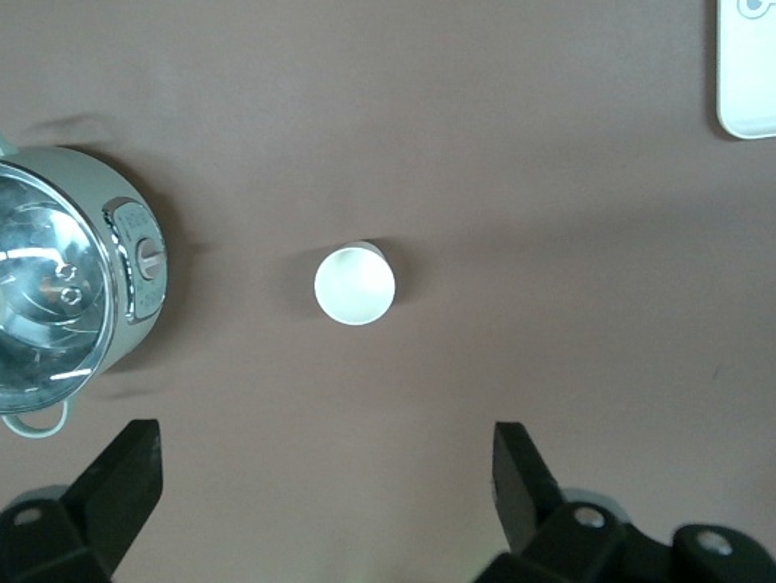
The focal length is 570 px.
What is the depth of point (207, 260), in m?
0.633
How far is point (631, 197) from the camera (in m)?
0.594
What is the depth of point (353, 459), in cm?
66.9
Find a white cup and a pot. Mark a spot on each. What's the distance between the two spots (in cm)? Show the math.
White cup: pixel (353, 284), depth ≈ 55.3 cm
Pot: pixel (29, 258), depth ≈ 57.2 cm
Difference in the image plane ≈ 33.1 cm
Depth difference = 57.2 - 55.3 = 1.9 cm
Total distance = √(difference in the image plane² + depth difference²) = √(33.1² + 1.9²) = 33.2 cm
